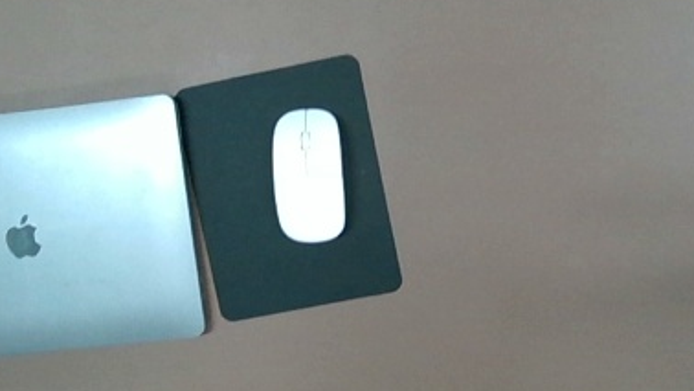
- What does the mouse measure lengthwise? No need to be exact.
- roughly 114 millimetres
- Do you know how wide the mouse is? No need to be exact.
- roughly 59 millimetres
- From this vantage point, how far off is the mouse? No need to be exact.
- roughly 597 millimetres
